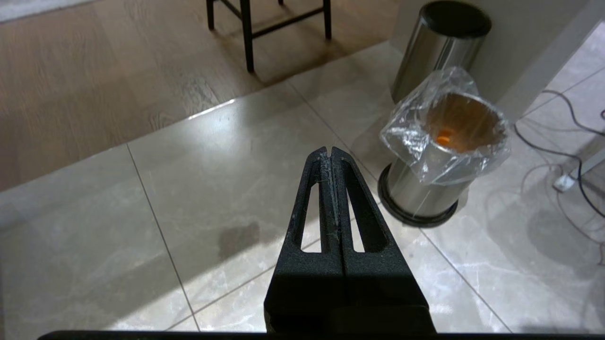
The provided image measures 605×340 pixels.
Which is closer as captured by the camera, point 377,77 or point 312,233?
point 312,233

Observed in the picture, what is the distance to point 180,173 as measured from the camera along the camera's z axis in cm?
95.3

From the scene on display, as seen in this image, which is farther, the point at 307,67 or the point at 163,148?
the point at 307,67

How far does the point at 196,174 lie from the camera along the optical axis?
952 millimetres

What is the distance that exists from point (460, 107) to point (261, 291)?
0.649m

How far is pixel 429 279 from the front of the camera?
77.8 centimetres

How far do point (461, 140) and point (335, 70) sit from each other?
0.634m

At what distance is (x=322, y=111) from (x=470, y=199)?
0.566m

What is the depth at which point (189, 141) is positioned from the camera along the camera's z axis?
1.028 meters

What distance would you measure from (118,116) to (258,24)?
30.43 inches

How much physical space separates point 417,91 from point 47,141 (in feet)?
3.827

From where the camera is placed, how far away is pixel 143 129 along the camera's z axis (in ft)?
3.479

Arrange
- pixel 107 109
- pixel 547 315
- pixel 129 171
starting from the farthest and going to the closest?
pixel 107 109, pixel 129 171, pixel 547 315

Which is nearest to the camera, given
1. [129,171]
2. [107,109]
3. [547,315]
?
[547,315]

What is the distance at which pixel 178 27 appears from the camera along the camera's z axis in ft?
4.713

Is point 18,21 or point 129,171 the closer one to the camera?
point 129,171

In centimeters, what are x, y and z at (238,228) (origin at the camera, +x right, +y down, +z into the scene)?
(-17.7, 14.5, 85.0)

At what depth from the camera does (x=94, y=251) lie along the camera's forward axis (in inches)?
31.84

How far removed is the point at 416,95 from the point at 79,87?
4.079 ft

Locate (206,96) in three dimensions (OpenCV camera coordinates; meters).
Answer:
(-0.363, -0.301, 1.160)

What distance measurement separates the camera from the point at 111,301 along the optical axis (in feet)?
2.427

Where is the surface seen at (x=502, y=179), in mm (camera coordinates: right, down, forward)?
(619, 11, 947)

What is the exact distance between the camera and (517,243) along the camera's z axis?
835 millimetres
